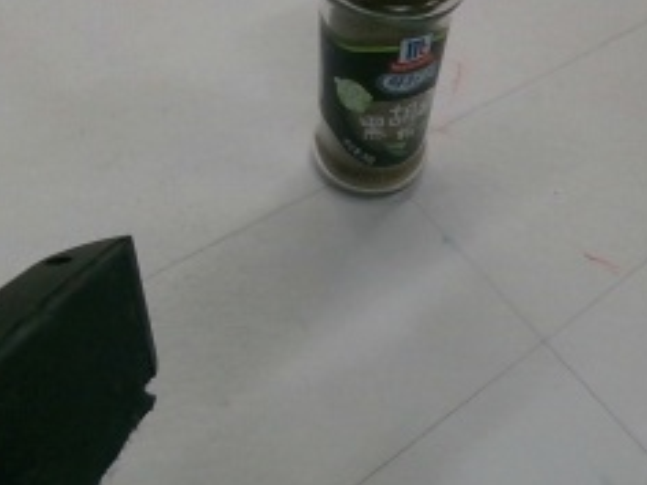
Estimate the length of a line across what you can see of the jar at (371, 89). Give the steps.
Actual span ≈ 3.5 cm
Opposite edges: (318, 88), (433, 92)
Span in the image = √((433 - 318)² + (92 - 88)²) = 115 px
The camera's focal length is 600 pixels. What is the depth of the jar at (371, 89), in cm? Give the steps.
Distance from the camera = focal length · actual span / span in the image = 600 · 3.5 / 115 = 18.3 cm
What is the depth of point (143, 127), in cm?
21.8
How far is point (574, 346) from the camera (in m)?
0.197
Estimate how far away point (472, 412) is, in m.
0.181
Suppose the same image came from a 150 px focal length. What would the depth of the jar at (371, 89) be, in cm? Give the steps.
Distance from the camera = focal length · actual span / span in the image = 150 · 3.5 / 115 = 4.6 cm
